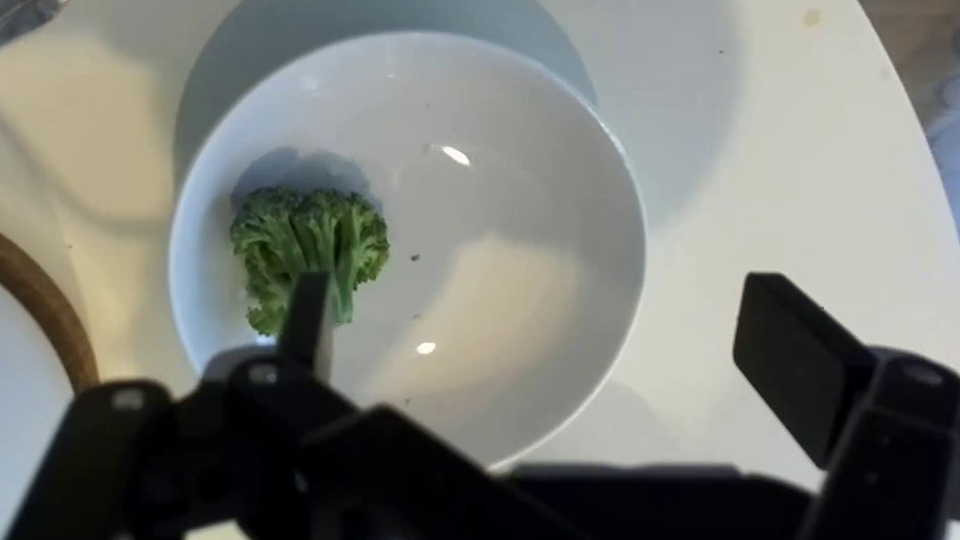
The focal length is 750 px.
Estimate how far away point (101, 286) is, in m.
0.318
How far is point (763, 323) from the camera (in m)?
0.148
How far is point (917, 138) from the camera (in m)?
0.348
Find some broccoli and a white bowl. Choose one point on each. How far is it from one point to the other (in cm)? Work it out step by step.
Broccoli: pixel (300, 232), depth ≈ 29.7 cm
White bowl: pixel (419, 119), depth ≈ 31.2 cm
Difference in the image plane ≈ 6.7 cm
Depth difference = 31.2 - 29.7 = 1.5 cm
Total distance = √(difference in the image plane² + depth difference²) = √(6.7² + 1.5²) = 6.9 cm
